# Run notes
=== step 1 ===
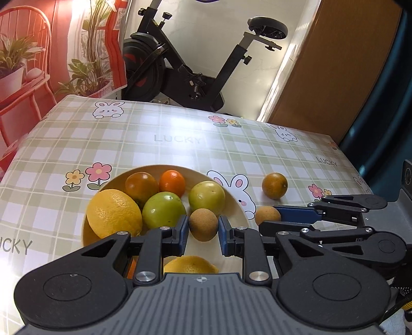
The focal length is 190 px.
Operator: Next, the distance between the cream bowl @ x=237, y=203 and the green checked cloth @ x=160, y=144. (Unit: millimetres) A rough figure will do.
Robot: 174 mm
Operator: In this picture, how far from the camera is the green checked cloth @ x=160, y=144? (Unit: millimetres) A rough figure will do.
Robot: 333 mm
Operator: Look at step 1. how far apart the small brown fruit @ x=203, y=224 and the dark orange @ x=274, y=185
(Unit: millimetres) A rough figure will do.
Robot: 181 mm
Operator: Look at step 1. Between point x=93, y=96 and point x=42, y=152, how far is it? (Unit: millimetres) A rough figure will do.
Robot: 746 mm
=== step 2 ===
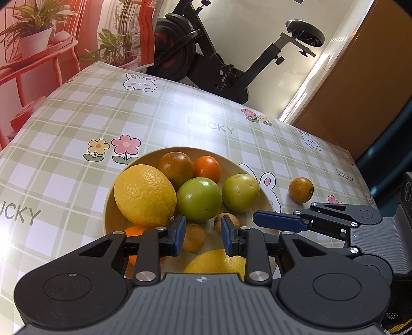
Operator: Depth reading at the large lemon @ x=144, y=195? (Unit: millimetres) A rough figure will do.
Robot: 152 mm
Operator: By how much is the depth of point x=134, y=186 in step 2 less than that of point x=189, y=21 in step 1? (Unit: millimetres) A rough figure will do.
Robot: 831 mm
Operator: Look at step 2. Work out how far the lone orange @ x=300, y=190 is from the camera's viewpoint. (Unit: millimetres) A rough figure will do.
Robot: 269 mm
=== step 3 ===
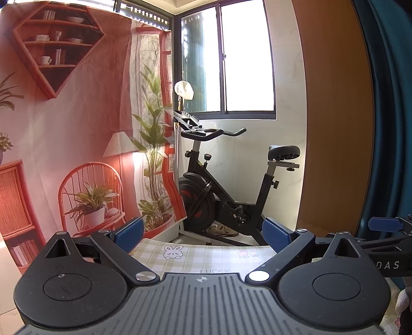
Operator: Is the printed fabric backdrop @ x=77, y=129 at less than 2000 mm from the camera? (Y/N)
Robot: Y
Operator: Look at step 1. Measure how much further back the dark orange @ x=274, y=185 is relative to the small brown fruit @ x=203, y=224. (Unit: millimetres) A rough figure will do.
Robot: 141 mm
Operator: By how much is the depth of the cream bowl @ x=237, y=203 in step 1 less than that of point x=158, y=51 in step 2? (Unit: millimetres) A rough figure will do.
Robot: 760 mm
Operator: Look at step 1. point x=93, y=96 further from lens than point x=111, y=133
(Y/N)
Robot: Y
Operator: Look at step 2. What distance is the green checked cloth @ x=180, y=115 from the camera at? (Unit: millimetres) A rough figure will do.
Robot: 327 mm
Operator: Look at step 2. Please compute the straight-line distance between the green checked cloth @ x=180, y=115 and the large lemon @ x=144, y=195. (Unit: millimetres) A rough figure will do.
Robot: 212 mm
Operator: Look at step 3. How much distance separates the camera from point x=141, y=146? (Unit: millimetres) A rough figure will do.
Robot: 1111 mm
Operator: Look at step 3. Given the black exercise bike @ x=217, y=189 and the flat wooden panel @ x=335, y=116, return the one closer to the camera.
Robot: the flat wooden panel
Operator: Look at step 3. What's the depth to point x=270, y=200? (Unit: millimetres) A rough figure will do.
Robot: 1442 mm
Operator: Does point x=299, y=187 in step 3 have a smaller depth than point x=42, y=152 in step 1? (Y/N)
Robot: N
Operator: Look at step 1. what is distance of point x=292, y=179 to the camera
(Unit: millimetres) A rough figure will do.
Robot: 358 mm
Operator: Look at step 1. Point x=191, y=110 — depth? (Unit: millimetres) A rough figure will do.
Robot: 451 mm
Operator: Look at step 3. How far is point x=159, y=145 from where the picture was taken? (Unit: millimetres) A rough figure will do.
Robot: 1245 mm
